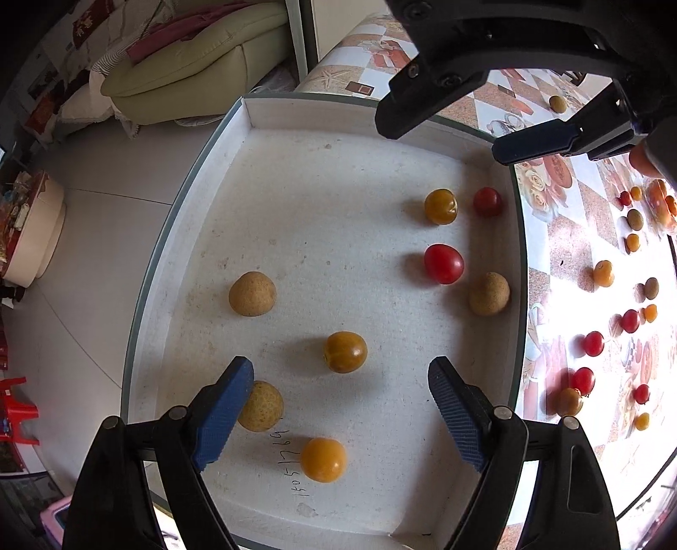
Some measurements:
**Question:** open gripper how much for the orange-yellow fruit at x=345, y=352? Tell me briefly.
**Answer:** About 2.2 cm, judging by the image.

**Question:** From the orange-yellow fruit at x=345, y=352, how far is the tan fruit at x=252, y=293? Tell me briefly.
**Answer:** Roughly 5.5 cm in a straight line.

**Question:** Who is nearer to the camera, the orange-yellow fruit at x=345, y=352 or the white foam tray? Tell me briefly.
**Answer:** That would be the orange-yellow fruit.

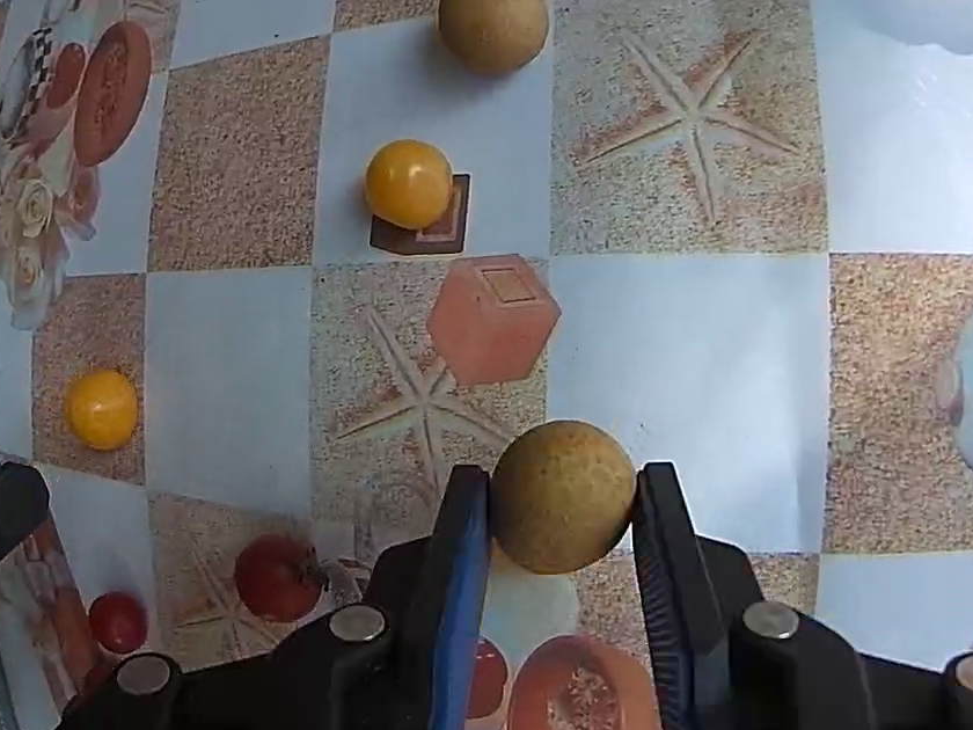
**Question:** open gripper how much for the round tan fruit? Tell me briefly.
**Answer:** About 2.3 cm, judging by the image.

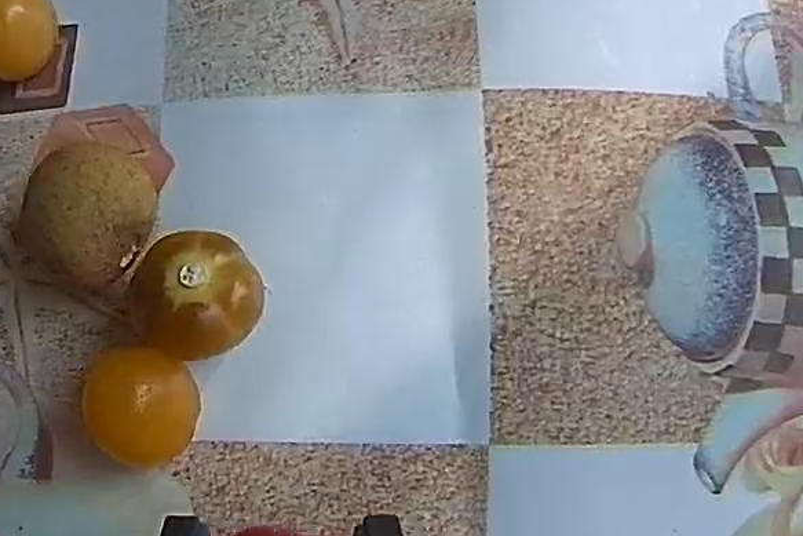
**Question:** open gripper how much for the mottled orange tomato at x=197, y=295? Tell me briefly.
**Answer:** About 2.2 cm, judging by the image.

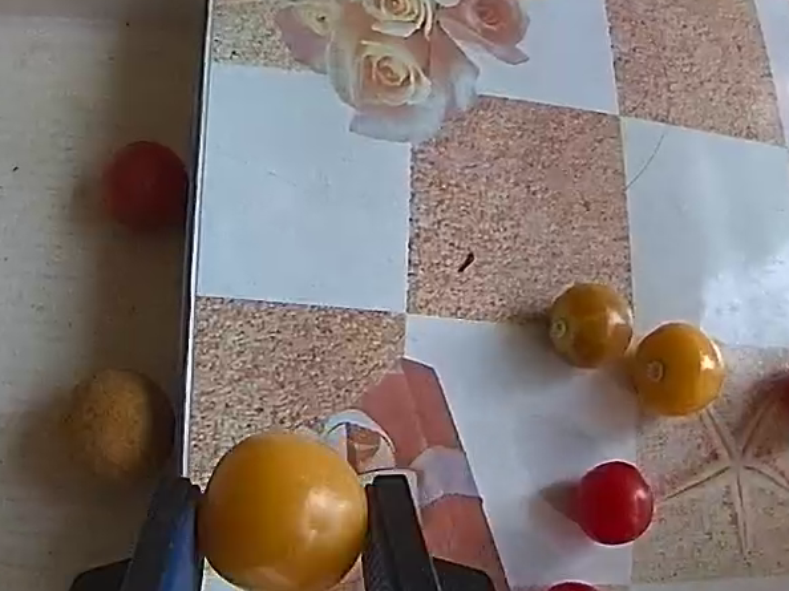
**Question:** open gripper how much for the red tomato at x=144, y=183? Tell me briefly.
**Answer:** About 2.1 cm, judging by the image.

